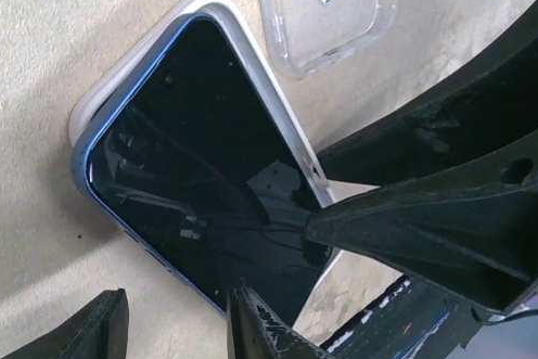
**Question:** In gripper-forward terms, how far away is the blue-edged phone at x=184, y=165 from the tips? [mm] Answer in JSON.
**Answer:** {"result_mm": 37}

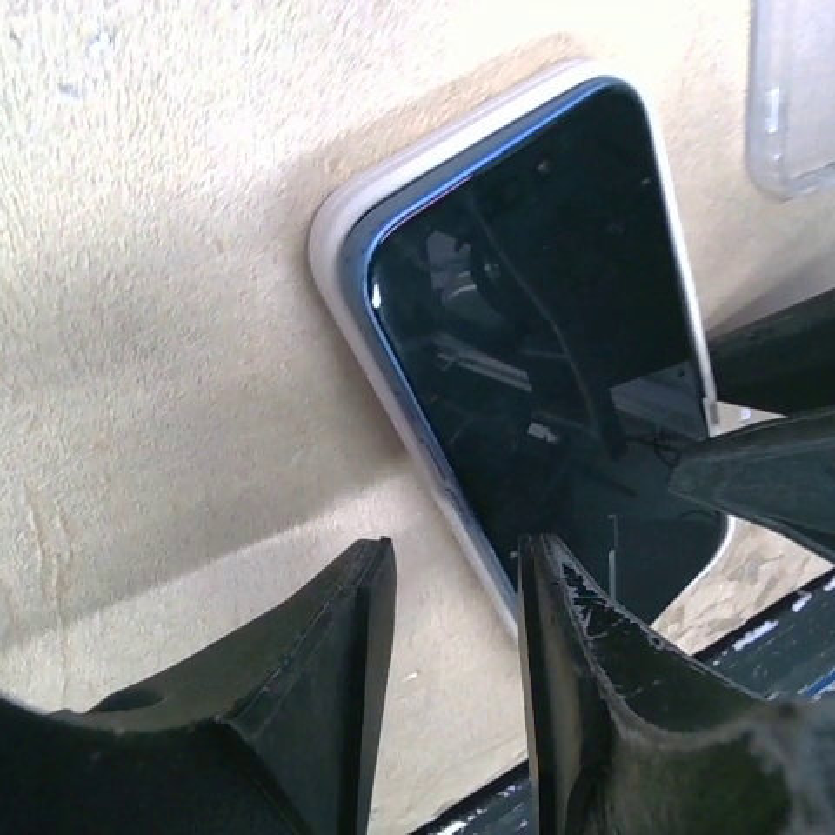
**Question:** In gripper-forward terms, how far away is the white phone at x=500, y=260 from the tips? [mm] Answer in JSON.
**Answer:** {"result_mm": 37}

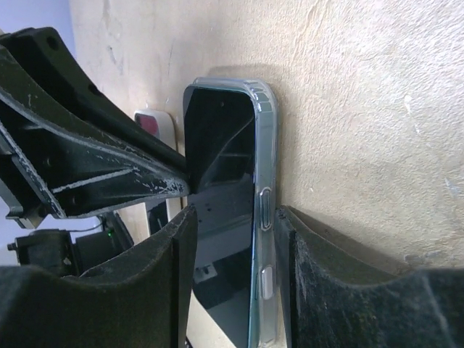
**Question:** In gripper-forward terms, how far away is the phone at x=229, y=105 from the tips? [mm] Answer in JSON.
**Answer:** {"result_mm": 41}

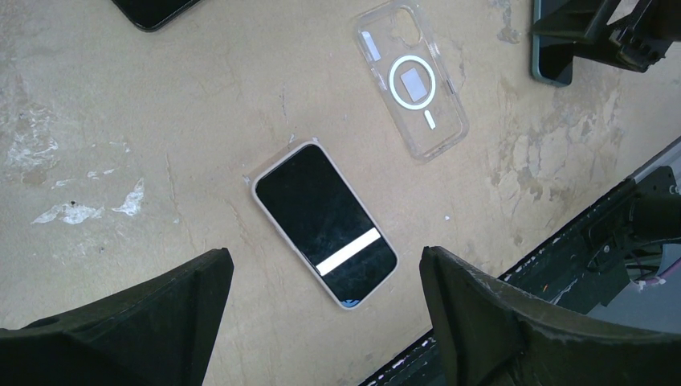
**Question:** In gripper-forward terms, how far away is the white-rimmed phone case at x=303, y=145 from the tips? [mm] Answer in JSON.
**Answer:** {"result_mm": 154}

